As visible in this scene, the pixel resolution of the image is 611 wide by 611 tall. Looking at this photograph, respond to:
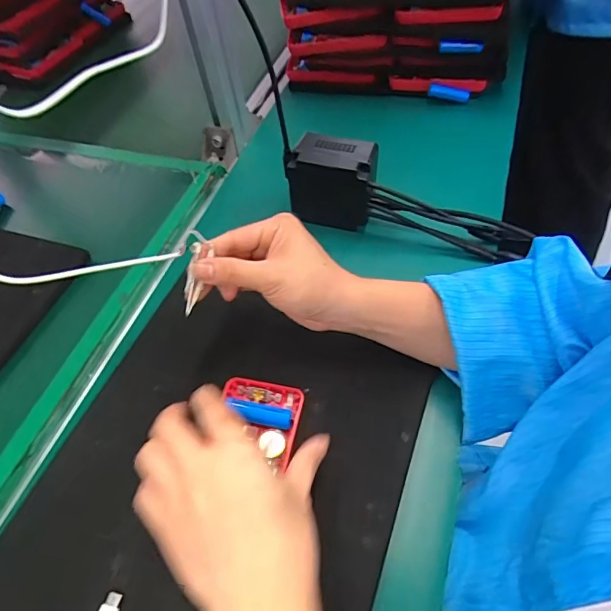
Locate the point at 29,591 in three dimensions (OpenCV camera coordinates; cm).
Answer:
(-18.0, 18.6, 29.9)

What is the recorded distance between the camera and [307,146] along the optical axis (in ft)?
1.43

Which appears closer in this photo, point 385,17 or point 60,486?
point 60,486

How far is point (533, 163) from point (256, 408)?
0.65m

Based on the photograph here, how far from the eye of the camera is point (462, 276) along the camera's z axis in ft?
1.14

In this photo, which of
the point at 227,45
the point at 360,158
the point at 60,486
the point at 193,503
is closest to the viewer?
the point at 193,503

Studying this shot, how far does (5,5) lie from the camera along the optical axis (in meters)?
0.66

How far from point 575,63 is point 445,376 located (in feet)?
1.62

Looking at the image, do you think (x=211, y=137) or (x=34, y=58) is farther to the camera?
(x=34, y=58)

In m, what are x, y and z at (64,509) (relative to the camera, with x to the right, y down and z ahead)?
(-0.170, 0.144, 0.324)

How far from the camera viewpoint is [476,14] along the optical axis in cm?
52.1

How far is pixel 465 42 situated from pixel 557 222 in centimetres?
47.1

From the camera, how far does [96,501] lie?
329 millimetres

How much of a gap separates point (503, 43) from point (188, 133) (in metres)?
0.54

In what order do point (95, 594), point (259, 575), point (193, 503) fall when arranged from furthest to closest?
1. point (95, 594)
2. point (193, 503)
3. point (259, 575)

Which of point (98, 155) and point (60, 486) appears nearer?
point (60, 486)

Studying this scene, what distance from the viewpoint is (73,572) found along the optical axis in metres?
0.30

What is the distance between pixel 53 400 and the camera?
0.38 meters

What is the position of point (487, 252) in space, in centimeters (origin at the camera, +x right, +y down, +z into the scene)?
(17.4, -5.0, 44.0)

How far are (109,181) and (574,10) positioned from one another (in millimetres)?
638

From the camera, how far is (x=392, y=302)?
33.5 cm

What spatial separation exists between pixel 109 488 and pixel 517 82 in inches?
24.99

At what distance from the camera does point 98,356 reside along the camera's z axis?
16.04 inches
